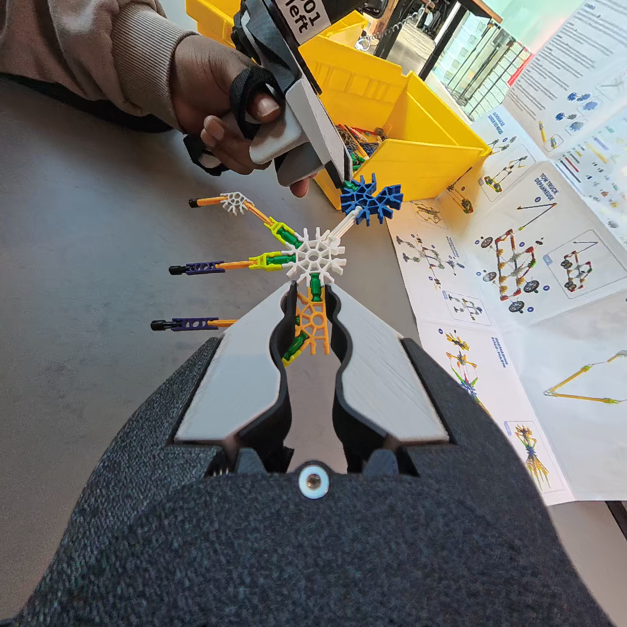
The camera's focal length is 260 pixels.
(1) What is the direct line distance between the surface at x=515, y=68 and the surface at x=54, y=491?
Solution: Straight line: 587.4 cm.
(2) What's the camera's distance to the surface at x=140, y=540?
Solution: About 4.4 cm.
(3) is the surface at x=54, y=491 more distant from the lens than the surface at x=531, y=310
(yes/no)
Solution: No
(4) Please compare the surface at x=254, y=436 and the surface at x=290, y=253 and say which is nearer to the camera.
Solution: The surface at x=254, y=436 is closer to the camera.
(5) which is nearer, the surface at x=398, y=383 or the surface at x=515, y=68
Solution: That would be the surface at x=398, y=383.
